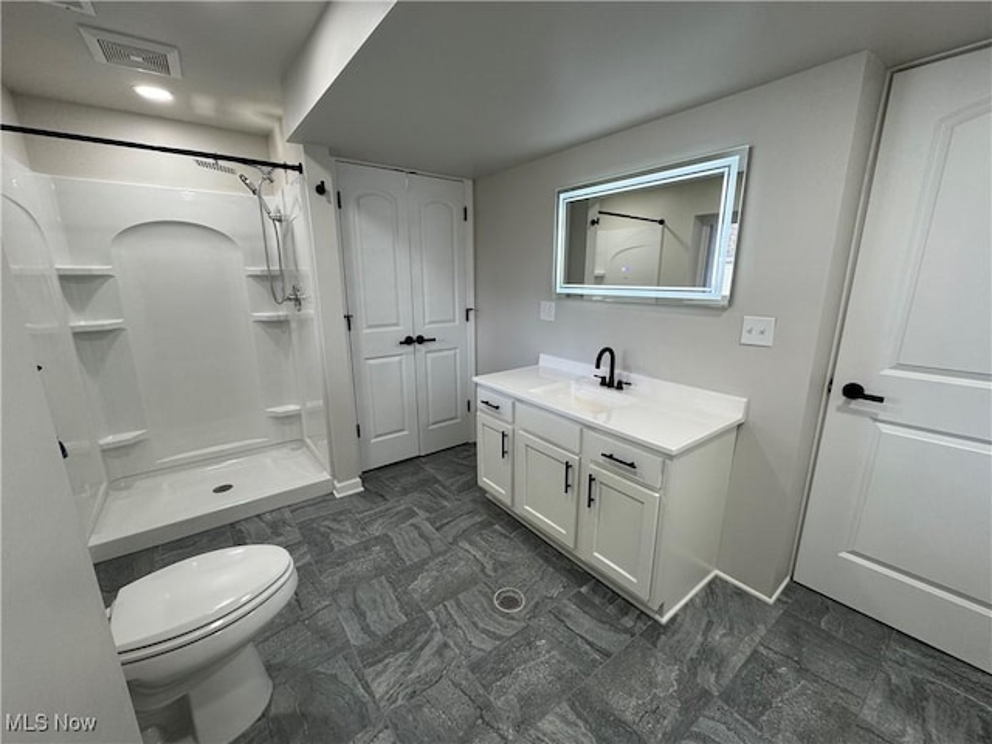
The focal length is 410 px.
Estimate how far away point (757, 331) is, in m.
1.69
